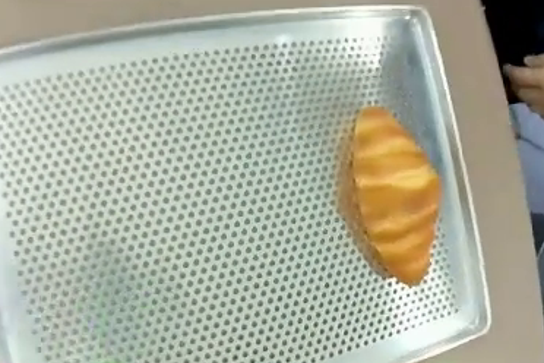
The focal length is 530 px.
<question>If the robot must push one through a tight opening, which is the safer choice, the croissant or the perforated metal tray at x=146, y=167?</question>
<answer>The croissant</answer>
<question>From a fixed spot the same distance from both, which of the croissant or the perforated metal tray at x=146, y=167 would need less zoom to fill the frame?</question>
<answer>The perforated metal tray</answer>
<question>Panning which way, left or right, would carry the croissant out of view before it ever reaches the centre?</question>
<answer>Left</answer>
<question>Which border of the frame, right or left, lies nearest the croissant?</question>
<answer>Right</answer>
